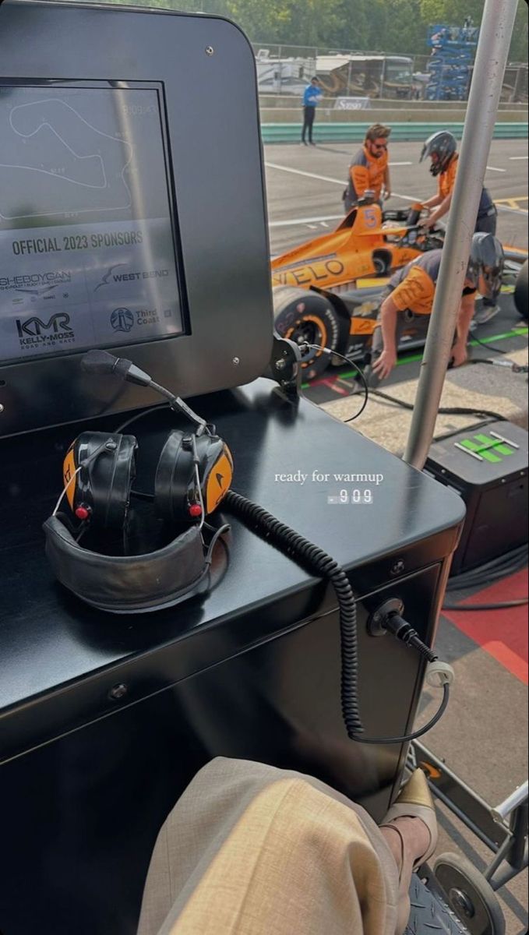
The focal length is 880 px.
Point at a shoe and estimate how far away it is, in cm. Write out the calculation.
Pixel: (416, 809)
Endpoints: (411, 774), (424, 863)
Span in the image = sqrt((424 - 411)**2 + (863 - 774)**2) = 90 px
Actual span ~ 13.8 cm
Depth = focal length * actual span / span in the image = 880 * 13.8 / 90 = 134.9 cm
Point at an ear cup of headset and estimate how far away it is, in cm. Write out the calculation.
Pixel: (101, 478)
Endpoints: (99, 528), (102, 432)
Span in the image = sqrt((102 - 99)**2 + (528 - 432)**2) = 96 px
Actual span ~ 10.8 cm
Depth = focal length * actual span / span in the image = 880 * 10.8 / 96 = 99.0 cm
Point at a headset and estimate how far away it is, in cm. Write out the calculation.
Pixel: (187, 550)
Endpoints: (66, 454), (445, 704)
Span in the image = sqrt((445 - 66)**2 + (704 - 454)**2) = 454 px
Actual span ~ 51.3 cm
Depth = focal length * actual span / span in the image = 880 * 51.3 / 454 = 99.4 cm
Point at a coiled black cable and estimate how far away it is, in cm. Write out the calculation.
Pixel: (345, 608)
Endpoints: (230, 490), (417, 737)
Span in the image = sqrt((417 - 230)**2 + (737 - 490)**2) = 310 px
Actual span ~ 37.0 cm
Depth = focal length * actual span / span in the image = 880 * 37.0 / 310 = 105.0 cm
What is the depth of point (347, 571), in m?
1.015
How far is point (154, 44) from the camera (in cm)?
107.9
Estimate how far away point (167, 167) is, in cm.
112.9
